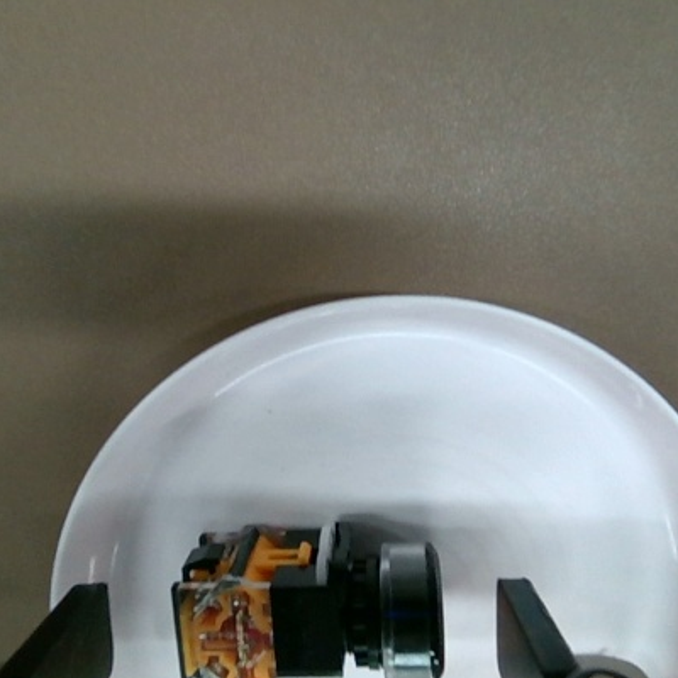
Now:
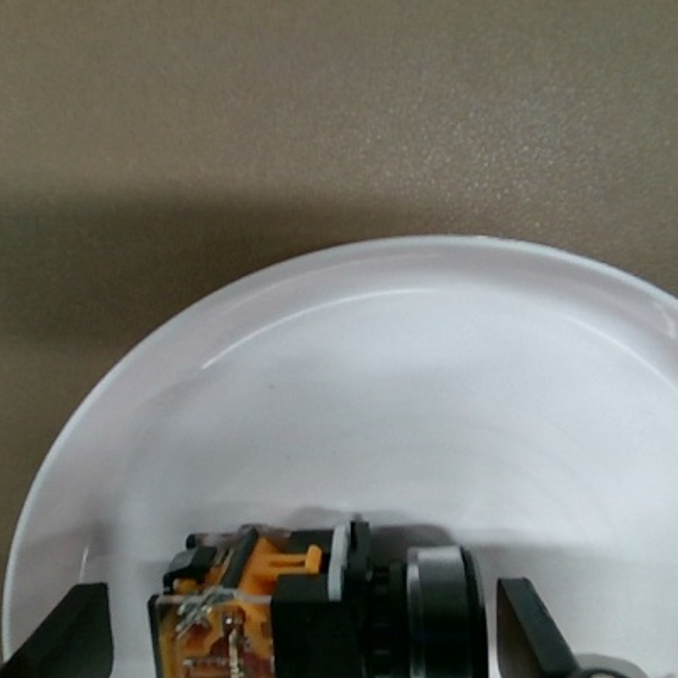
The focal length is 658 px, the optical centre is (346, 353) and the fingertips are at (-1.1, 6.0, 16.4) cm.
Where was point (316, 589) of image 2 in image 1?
[306, 577]
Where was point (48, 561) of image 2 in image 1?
[87, 553]
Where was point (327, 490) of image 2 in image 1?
[316, 495]
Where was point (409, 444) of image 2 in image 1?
[382, 455]
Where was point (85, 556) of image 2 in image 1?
[116, 549]
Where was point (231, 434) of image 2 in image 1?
[237, 449]
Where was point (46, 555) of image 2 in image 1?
[86, 548]
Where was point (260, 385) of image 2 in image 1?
[261, 410]
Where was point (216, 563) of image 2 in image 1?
[224, 557]
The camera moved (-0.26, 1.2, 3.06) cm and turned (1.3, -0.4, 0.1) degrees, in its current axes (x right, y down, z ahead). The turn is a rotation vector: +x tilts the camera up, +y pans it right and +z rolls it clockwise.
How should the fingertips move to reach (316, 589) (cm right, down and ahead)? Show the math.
Same point in image 1: (306, 577)
Lens distortion: small
With the camera's turn undone = (306, 577) rotated by (-1.3, 0.4, -0.1) degrees = (311, 594)
Disparity in x = 311 - 316 = -5 px, too small to triangulate
Estimated depth: about 13.0 cm
Right of the camera = (x - centre x) * depth / focal length = (316 - 346) * 13.0 / 658 = -0.6 cm
Down from the camera = (y - centre y) * depth / focal length = (589 - 353) * 13.0 / 658 = 4.7 cm
From the fingertips = (right, down, depth) - fingertips = (-0.6, 4.7, 13.0) - (-1.1, 6.0, 16.4) = (0.5, -1.3, -3.4) cm
If I closed now, would that point be between the fingertips? maybe
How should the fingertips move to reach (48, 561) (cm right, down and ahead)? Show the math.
Same point in image 1: (87, 553)
Lens distortion: small
With the camera's turn undone = (87, 553) rotated by (-1.3, 0.4, -0.1) degrees = (91, 569)
Disparity in x = 91 - 48 = 43 px
Pixels from centre = 91 - 346 = -255 px
Depth = (focal length * move right - pixels from centre * move ahead) / disparity = (658 * (-0.26) - (-255) * 3.06) / 43 = (-171.08 - (-780.3)) / 43 = 609.22 / 43 = 14.2 cm
Right of the camera = (x - centre x) * depth / focal length = (48 - 346) * 14.2 / 658 = -6.4 cm
Down from the camera = (y - centre y) * depth / focal length = (561 - 353) * 14.2 / 658 = 4.5 cm
From the fingertips = (right, down, depth) - fingertips = (-6.4, 4.5, 14.2) - (-1.1, 6.0, 16.4) = (-5.3, -1.5, -2.2) cm
If I closed now, would that point be between the fingertips? no
